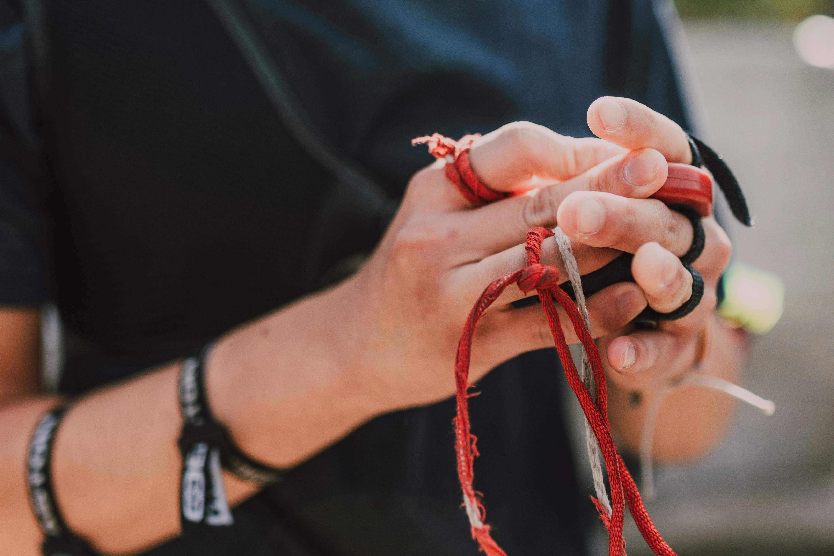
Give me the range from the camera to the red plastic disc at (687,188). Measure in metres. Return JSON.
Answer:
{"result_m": 0.23}
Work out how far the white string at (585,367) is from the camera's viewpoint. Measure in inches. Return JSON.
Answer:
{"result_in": 9}
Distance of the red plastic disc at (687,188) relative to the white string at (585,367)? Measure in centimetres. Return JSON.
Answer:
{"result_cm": 7}
